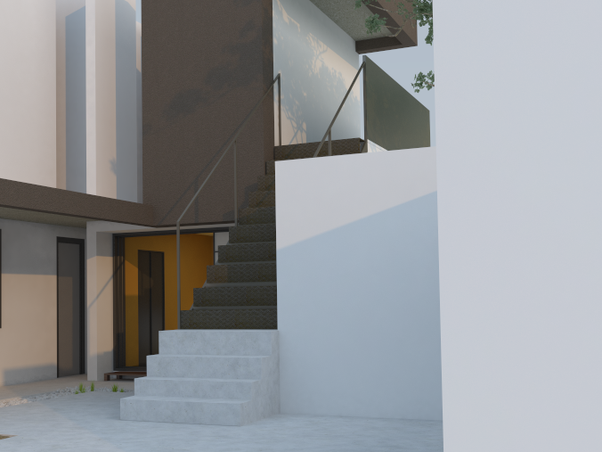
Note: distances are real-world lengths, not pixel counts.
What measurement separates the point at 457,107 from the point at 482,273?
1.65ft

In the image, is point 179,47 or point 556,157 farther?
point 179,47

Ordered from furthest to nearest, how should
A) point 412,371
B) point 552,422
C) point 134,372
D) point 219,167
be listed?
1. point 134,372
2. point 219,167
3. point 412,371
4. point 552,422

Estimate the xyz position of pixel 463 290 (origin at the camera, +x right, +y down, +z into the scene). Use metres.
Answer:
(0.48, 0.19, 2.33)

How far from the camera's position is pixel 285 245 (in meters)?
7.00

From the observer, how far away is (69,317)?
11.5 m

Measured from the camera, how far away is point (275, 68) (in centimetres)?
1000

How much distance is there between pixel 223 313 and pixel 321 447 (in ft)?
7.93

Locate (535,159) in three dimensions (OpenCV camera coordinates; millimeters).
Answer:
(677, -192, 2279)

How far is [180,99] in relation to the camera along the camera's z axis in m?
10.1

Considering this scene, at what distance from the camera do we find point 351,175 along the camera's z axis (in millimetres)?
6804

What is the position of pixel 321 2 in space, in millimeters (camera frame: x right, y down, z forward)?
(296, -3149, 11267)

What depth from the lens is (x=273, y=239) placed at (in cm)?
835

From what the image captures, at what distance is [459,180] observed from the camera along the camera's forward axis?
2361 millimetres

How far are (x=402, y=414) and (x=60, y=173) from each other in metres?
7.70

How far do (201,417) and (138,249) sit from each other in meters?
5.75

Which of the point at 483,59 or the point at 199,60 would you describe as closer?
the point at 483,59

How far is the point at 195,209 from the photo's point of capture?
988 cm

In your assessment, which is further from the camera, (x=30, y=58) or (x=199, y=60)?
(x=30, y=58)

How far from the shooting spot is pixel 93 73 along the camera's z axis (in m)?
11.1

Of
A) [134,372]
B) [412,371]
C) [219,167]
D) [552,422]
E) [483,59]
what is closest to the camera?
[552,422]

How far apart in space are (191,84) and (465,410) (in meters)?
8.30

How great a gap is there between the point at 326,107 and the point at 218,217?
9.30ft
